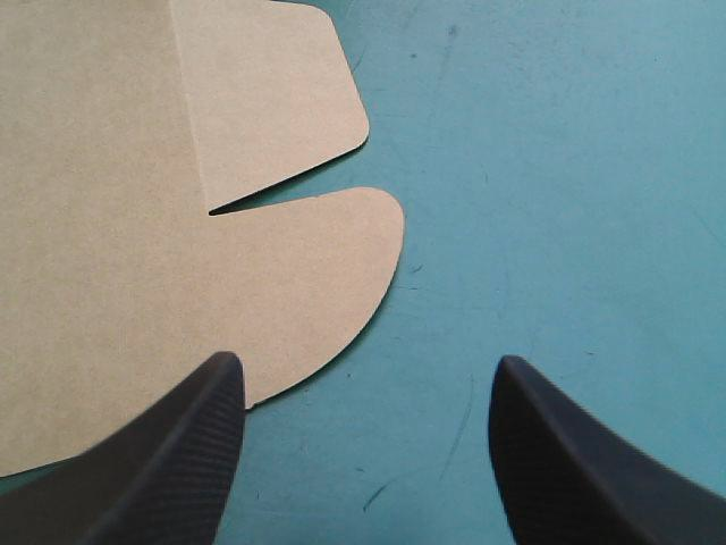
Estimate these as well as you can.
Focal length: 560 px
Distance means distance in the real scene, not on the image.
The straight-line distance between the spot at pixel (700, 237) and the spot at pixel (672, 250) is 1.9 cm.
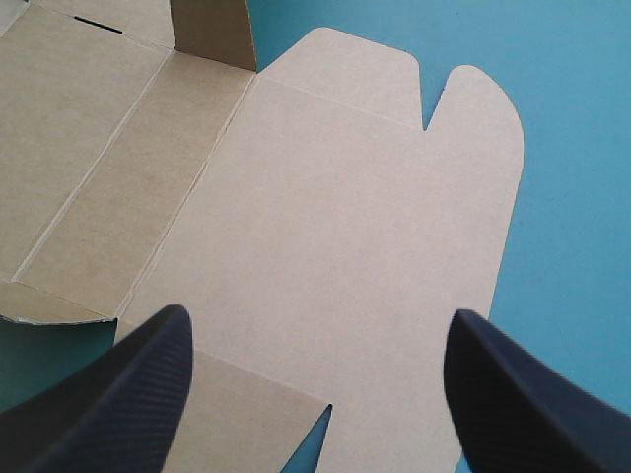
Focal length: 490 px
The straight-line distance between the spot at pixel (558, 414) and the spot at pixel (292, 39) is 51.7 cm.
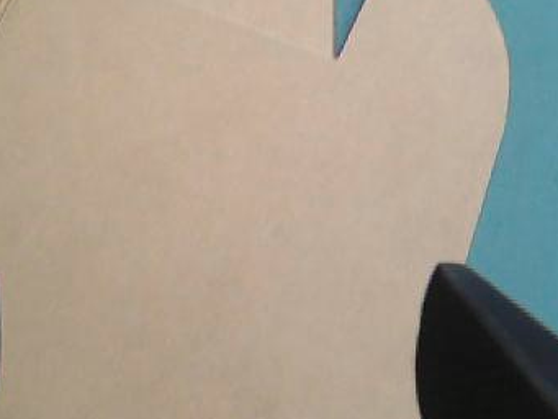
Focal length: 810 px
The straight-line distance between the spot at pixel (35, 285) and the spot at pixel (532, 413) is 34.6 cm.
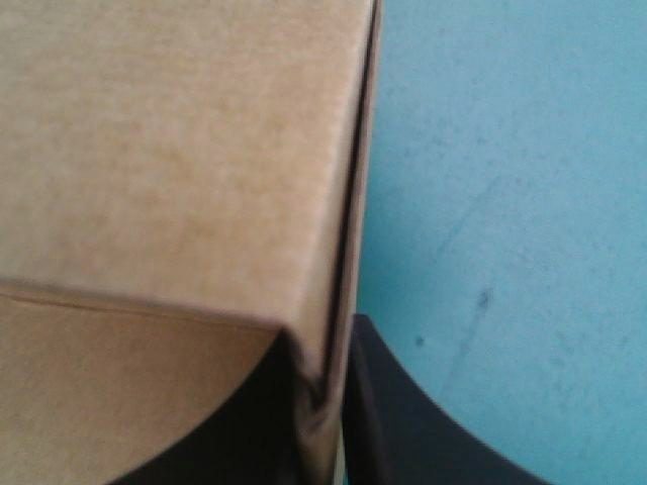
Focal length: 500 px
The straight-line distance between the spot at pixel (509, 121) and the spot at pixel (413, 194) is 5.7 cm.
